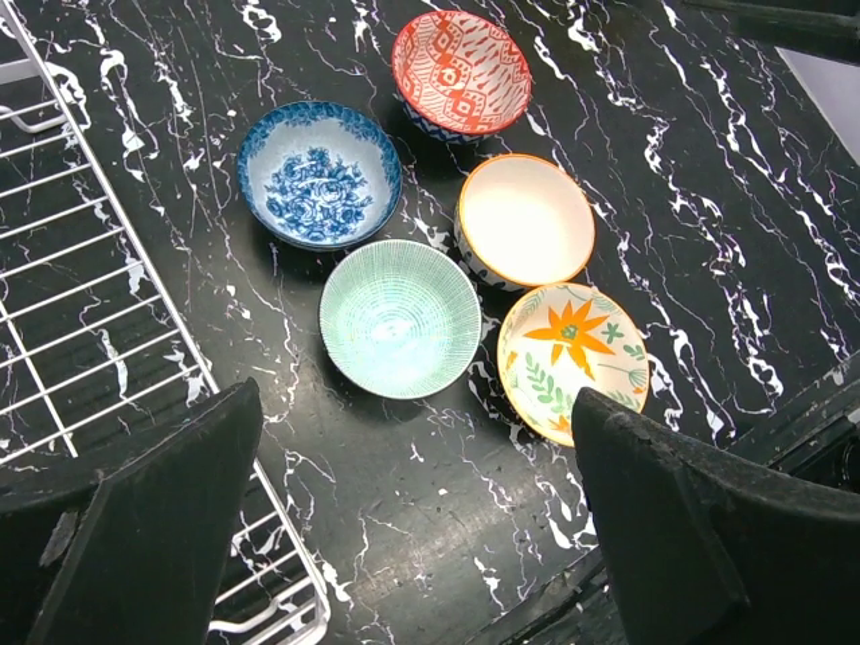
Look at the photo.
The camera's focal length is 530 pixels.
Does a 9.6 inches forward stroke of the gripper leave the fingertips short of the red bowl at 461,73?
Yes.

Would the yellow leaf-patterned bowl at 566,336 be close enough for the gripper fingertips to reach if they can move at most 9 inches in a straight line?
No.

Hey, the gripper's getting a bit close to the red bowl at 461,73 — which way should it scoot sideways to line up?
right

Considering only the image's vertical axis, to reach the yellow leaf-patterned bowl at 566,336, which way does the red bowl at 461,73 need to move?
down

